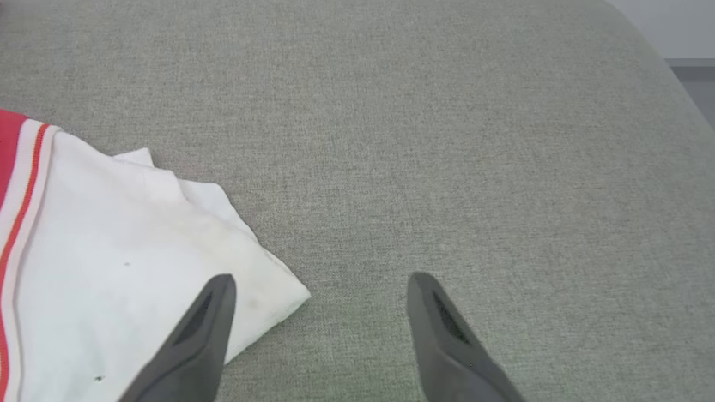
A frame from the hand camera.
the point at (146, 289) vs the point at (208, 63) farther - the point at (208, 63)
estimated 3D distance, the point at (146, 289) to the point at (509, 6) - 0.313 m
distance from camera to the point at (181, 89) - 0.235 m
